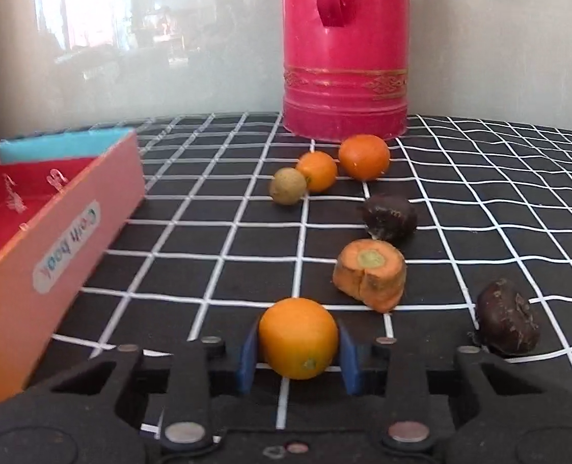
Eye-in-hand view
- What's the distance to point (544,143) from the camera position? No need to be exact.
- About 40 centimeters
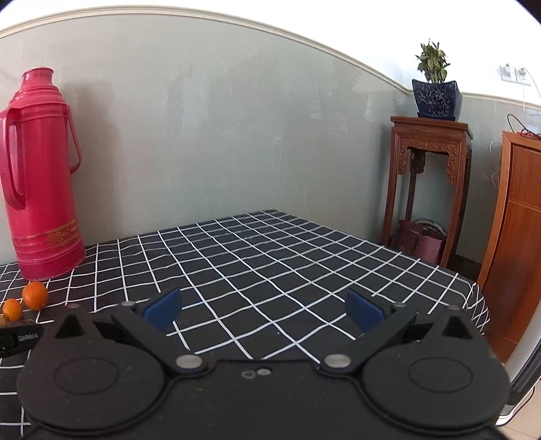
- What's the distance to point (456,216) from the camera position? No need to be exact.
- About 68 centimeters
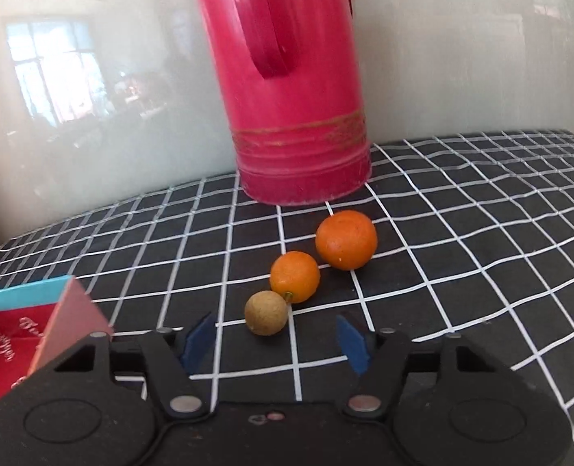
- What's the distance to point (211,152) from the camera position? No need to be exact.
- About 39 centimeters
